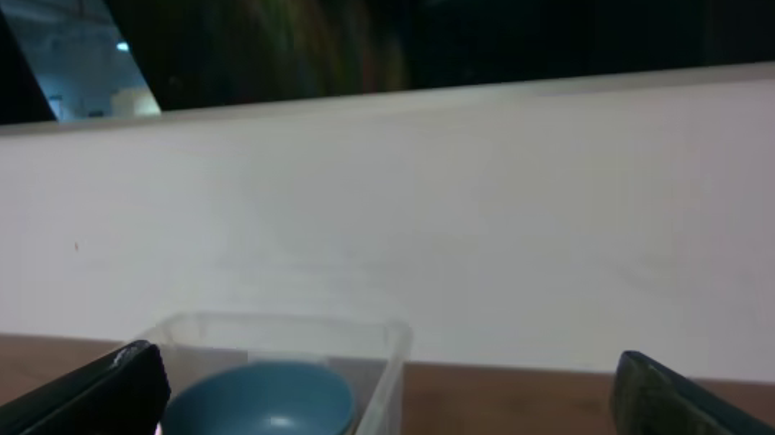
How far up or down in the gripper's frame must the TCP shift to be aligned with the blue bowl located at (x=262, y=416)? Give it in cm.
Down by 28.4 centimetres

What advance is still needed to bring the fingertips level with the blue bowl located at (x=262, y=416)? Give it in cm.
24.8 centimetres

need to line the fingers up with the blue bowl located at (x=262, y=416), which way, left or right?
Left

